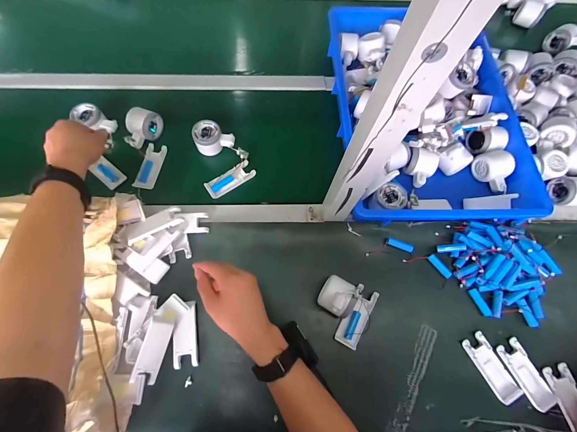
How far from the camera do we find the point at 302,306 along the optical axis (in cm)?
50.9

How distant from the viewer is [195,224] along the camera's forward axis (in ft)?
1.741

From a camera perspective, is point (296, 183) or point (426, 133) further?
point (296, 183)

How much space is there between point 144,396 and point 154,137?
49.4 centimetres

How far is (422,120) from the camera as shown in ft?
1.835

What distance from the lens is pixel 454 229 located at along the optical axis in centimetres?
57.7

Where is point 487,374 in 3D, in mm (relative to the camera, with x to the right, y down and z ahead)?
(335, 268, 488)

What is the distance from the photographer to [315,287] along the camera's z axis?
1.708 ft

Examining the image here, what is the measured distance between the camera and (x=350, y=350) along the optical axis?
1.582ft

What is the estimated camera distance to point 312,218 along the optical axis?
564 mm

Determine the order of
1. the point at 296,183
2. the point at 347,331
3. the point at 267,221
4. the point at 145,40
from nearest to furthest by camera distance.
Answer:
the point at 347,331
the point at 267,221
the point at 296,183
the point at 145,40

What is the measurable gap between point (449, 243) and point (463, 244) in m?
0.028

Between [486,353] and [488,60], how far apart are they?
62.4 centimetres

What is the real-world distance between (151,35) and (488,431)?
46.03 inches

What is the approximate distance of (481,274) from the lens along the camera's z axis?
0.521 m

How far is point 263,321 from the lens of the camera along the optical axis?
41.3 cm

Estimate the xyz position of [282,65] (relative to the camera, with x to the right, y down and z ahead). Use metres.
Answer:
(-0.025, -0.565, 1.041)

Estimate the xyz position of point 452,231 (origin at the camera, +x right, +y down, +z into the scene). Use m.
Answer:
(0.328, 0.030, 0.576)

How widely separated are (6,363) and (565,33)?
127.5 cm

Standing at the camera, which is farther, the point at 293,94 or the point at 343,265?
the point at 293,94

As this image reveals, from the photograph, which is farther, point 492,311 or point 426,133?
point 426,133

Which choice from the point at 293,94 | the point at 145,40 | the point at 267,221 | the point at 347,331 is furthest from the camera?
the point at 145,40

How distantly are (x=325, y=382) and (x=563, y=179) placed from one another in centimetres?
62.8
